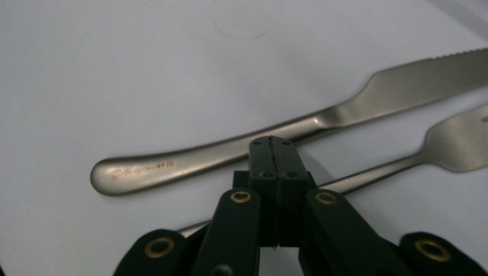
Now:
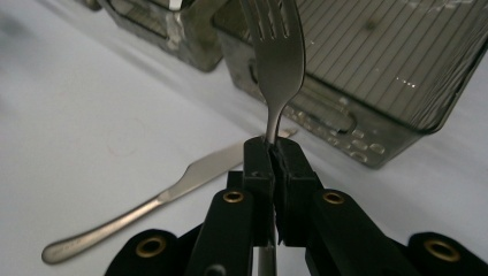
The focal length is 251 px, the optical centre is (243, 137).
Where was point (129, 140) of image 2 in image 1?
[257, 14]
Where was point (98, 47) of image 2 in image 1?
out of view
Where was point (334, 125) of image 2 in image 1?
out of view
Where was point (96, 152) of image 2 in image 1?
[194, 23]
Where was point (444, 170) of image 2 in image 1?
out of view
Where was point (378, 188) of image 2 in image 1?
out of view
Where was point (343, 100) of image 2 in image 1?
out of view
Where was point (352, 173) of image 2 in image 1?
out of view
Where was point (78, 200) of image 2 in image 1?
[160, 96]
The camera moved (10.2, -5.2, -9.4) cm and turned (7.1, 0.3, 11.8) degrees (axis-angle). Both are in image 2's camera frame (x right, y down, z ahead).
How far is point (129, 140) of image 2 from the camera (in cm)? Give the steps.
Same point in image 1: (257, 14)
Lens distortion: small
Without the rotation = (257, 14) rotated by (-7.1, -0.3, -11.8) degrees = (234, 50)
Disparity in x = 234 - 129 = 105 px
Pixels from centre = 234 - 243 = -9 px
Depth = (focal length · move right - pixels from centre · move ahead) / disparity = (251 · 10.2 - (-9) · (-9.4)) / 105 = (2560.2 - 84.6) / 105 = 2475.6 / 105 = 23.6 cm
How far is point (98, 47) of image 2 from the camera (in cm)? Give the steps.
Same point in image 1: out of view, so can't triangulate
Depth ≈ 28.9 cm
